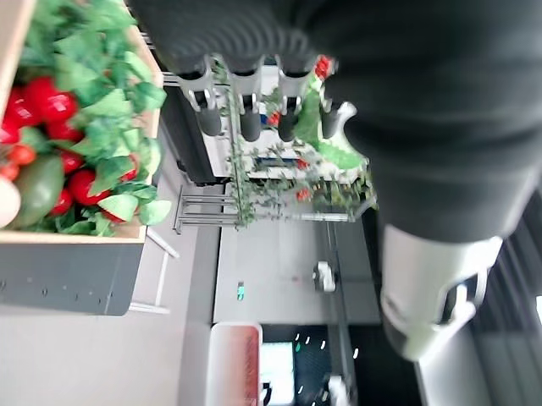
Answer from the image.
Which has the larger distance to the camera, the spot at pixel [314, 96] or the spot at pixel [528, 182]? Answer: Out of the spot at pixel [314, 96] and the spot at pixel [528, 182], the one further from the camera is the spot at pixel [314, 96].
The spot at pixel [173, 32] or the spot at pixel [305, 102]: which one is nearer the camera? Answer: Checking the spot at pixel [173, 32] against the spot at pixel [305, 102], the one with less depth is the spot at pixel [173, 32].
Compared with the spot at pixel [433, 209], is the spot at pixel [405, 296] farther from the camera? Answer: Yes
distance the spot at pixel [528, 182] and the spot at pixel [433, 209]
No need to be exact. Answer: The estimated distance from the spot at pixel [433, 209] to the spot at pixel [528, 182] is 3 centimetres.
Need depth of the spot at pixel [272, 13] from the camera. No need to be exact. Answer: The depth at the spot at pixel [272, 13] is 6 centimetres.
Please compute the straight-line distance between the spot at pixel [305, 102] and the spot at pixel [173, 32]. No need to be exact. Answer: The segment joining the spot at pixel [305, 102] and the spot at pixel [173, 32] has a length of 9 centimetres.
